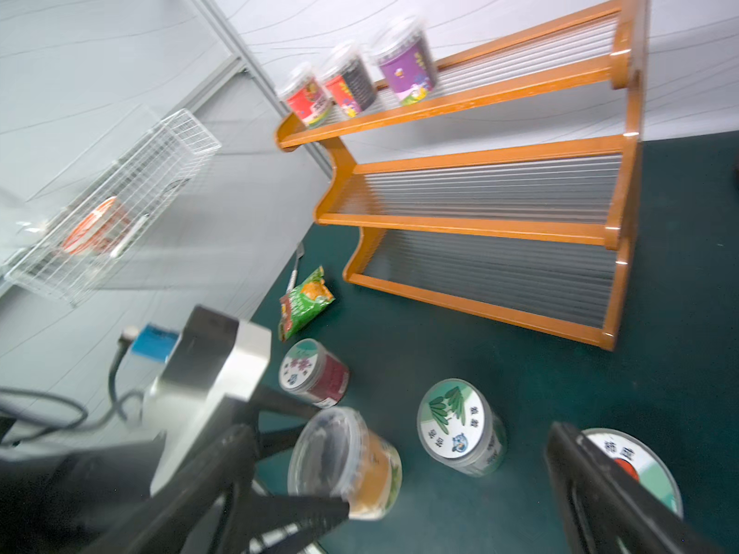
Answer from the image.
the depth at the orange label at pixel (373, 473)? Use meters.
0.229 m.

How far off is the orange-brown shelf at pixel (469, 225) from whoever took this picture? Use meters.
0.388 m.

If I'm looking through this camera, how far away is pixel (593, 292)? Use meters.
0.407 m.

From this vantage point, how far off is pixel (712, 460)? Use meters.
0.271 m.

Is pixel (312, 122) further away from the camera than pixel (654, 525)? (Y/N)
Y.

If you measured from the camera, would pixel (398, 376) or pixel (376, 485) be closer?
Pixel (376, 485).

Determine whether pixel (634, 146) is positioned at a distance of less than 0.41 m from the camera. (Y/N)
Y.

